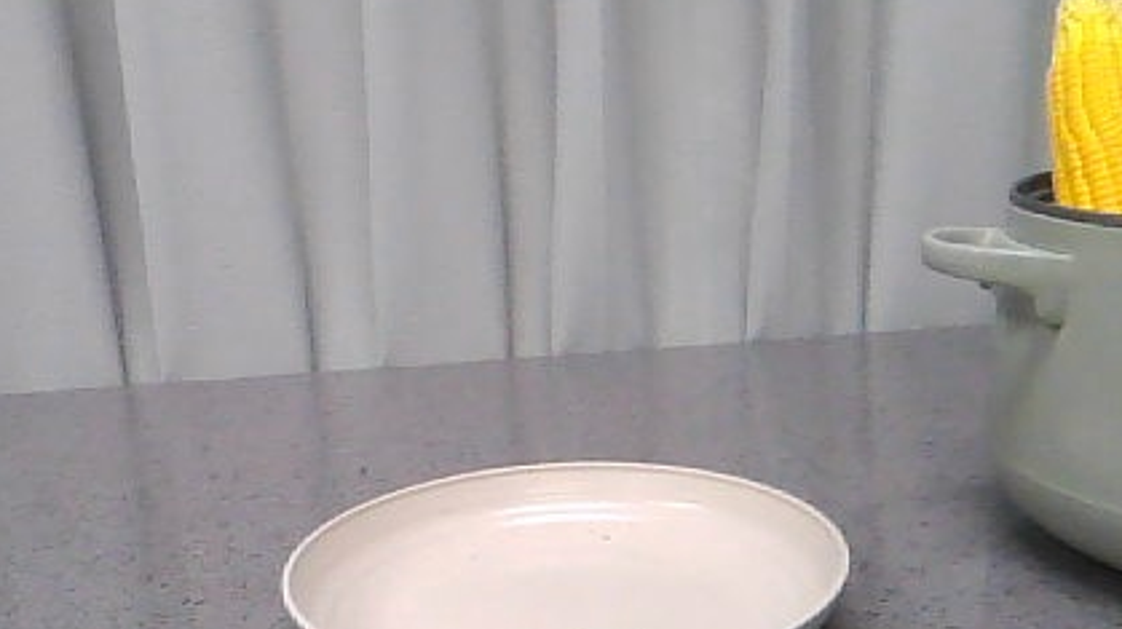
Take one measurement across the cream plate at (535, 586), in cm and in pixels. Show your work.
True size: about 18.8 cm
Edges: (285, 598), (847, 573)
Apparent size = sqrt((847 - 285)^2 + (598 - 573)^2) = 563 px
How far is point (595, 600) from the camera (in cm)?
47.8
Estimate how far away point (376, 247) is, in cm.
84.9
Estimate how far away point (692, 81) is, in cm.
85.5
